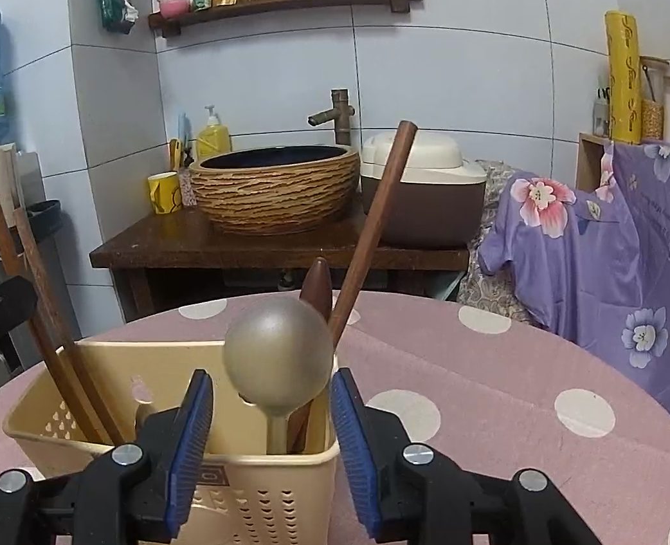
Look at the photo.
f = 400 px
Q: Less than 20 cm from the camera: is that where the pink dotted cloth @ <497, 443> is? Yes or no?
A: No
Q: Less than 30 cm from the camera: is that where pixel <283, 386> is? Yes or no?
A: Yes
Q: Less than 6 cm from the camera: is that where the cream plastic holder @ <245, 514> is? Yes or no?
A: No
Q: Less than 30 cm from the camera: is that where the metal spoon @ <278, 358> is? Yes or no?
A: Yes
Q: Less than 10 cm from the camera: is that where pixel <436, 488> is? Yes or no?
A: Yes
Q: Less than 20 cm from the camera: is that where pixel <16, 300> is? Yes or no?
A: Yes
